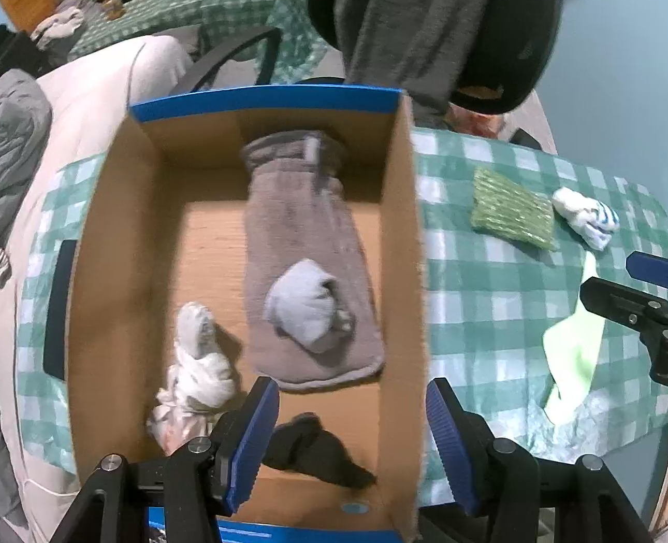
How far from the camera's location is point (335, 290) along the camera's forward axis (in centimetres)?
20.7

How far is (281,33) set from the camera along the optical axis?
51.4 cm

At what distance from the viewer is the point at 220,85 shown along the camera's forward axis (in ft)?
3.992

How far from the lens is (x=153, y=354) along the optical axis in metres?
0.256

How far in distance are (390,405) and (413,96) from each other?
1.844 ft

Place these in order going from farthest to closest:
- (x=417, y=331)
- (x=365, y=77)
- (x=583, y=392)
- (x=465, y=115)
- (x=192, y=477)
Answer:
(x=465, y=115) → (x=365, y=77) → (x=583, y=392) → (x=417, y=331) → (x=192, y=477)

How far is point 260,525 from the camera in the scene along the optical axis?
0.480ft

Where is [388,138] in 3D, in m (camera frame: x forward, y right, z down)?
(0.249, 0.044, -0.113)

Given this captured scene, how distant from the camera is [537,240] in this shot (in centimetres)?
27.4

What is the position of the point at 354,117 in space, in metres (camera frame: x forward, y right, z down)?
(0.229, 0.015, -0.121)

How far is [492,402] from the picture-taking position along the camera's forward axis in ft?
0.834

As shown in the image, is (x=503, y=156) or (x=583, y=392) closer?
(x=583, y=392)

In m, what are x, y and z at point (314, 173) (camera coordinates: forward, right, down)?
(0.248, -0.016, -0.079)

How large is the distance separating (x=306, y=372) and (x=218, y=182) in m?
0.203

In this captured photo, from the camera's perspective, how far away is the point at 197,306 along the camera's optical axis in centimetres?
22.4

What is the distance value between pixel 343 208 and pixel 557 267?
0.245m

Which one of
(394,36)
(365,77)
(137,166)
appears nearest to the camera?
(137,166)

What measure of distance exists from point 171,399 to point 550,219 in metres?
0.421

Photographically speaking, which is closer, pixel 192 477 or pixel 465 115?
pixel 192 477

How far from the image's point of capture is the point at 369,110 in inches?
8.66

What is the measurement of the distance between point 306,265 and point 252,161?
0.108m

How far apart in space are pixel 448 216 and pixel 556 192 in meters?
0.143

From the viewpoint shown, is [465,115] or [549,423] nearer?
[549,423]
